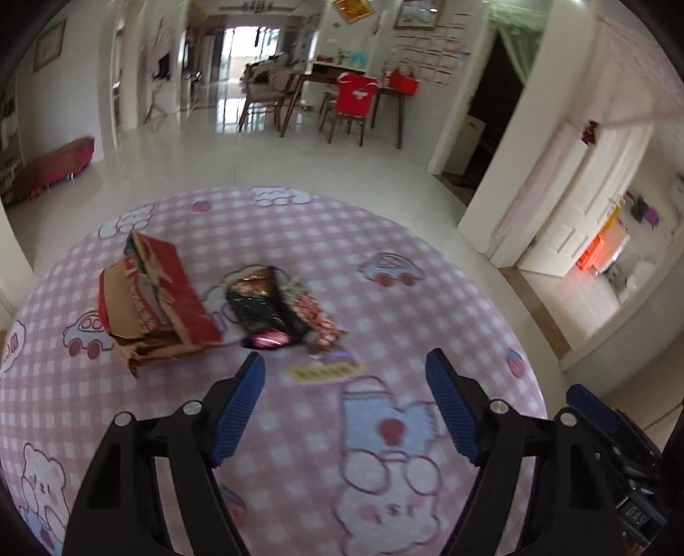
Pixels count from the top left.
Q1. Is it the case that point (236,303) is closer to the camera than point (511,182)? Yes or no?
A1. yes

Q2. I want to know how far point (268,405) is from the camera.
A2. 15.2cm

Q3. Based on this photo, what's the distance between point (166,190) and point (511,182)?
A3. 229.5cm

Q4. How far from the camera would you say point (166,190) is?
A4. 143.6cm

